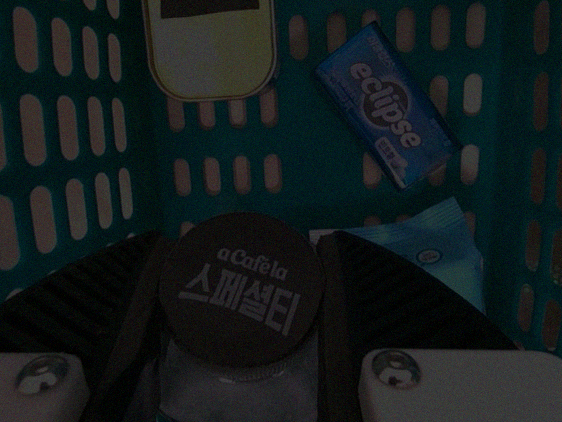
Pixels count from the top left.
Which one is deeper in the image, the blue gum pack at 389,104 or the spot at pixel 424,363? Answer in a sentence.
Of the spot at pixel 424,363 and the blue gum pack at 389,104, the more distant from the viewpoint is the blue gum pack at 389,104.
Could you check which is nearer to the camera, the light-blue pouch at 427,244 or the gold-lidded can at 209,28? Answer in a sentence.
Between the gold-lidded can at 209,28 and the light-blue pouch at 427,244, the nearer to the camera turns out to be the gold-lidded can.
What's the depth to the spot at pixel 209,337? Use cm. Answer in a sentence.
The spot at pixel 209,337 sits 9.2 cm from the camera.
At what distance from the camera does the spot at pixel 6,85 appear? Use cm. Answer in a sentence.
The distance between the lens and the spot at pixel 6,85 is 13.8 cm.
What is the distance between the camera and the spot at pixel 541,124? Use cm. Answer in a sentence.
Judging by eye, the spot at pixel 541,124 is 19.0 cm from the camera.
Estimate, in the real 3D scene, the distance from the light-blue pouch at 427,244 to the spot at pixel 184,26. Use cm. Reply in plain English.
Straight-line distance, the light-blue pouch at 427,244 to the spot at pixel 184,26: 15.5 cm.
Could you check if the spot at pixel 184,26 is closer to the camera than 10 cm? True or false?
False.
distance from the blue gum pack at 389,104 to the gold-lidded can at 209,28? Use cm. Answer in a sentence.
Taking depth into account, the blue gum pack at 389,104 and the gold-lidded can at 209,28 are 9.1 cm apart.
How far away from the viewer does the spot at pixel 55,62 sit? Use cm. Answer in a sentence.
In camera coordinates, the spot at pixel 55,62 has a depth of 16.0 cm.
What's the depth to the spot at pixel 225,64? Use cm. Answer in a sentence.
Judging by eye, the spot at pixel 225,64 is 17.6 cm from the camera.
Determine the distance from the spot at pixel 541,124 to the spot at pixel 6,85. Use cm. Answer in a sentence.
In the real scene, the spot at pixel 541,124 and the spot at pixel 6,85 are separated by 21.9 cm, point to point.
